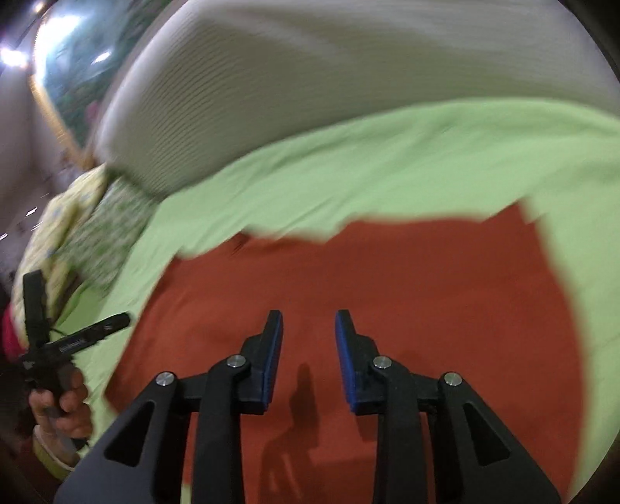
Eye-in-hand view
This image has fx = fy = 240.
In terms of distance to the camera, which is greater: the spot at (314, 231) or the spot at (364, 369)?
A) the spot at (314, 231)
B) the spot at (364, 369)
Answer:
A) the spot at (314, 231)
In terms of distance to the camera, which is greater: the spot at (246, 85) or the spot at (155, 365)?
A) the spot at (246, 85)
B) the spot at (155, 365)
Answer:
A) the spot at (246, 85)
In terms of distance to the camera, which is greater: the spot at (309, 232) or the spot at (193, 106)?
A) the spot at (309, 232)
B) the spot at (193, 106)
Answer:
B) the spot at (193, 106)
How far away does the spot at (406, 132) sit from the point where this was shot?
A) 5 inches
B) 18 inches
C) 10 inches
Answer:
C) 10 inches
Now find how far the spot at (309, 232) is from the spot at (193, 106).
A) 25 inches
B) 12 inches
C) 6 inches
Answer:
B) 12 inches
